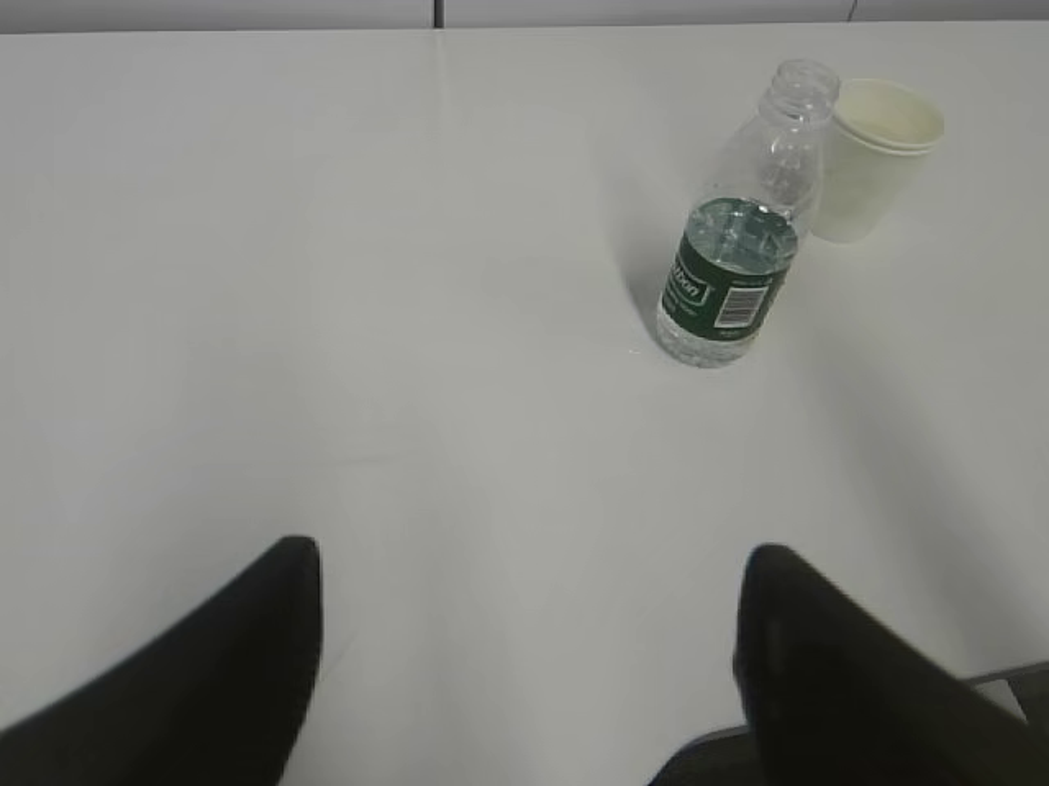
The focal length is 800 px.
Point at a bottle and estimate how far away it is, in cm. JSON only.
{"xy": [751, 216], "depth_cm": 39.3}
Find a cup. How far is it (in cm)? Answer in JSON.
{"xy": [882, 131], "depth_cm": 51.7}
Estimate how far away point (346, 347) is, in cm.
45.9
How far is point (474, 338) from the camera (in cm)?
47.1
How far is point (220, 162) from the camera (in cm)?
55.5
